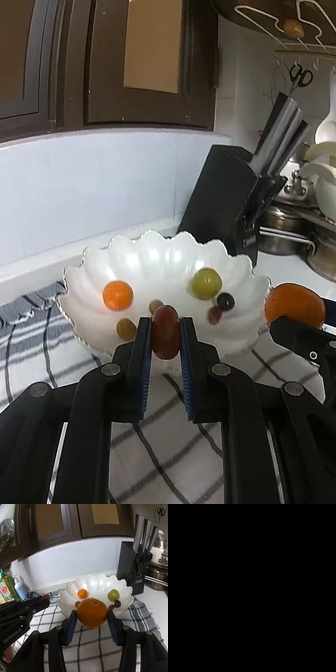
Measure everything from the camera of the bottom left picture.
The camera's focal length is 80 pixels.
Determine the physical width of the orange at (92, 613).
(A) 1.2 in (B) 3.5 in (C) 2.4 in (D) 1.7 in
D
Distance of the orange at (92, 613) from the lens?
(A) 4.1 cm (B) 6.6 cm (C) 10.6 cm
C
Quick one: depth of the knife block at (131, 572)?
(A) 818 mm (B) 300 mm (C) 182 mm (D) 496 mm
B
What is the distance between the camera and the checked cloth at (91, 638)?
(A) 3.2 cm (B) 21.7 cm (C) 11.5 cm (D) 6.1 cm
B
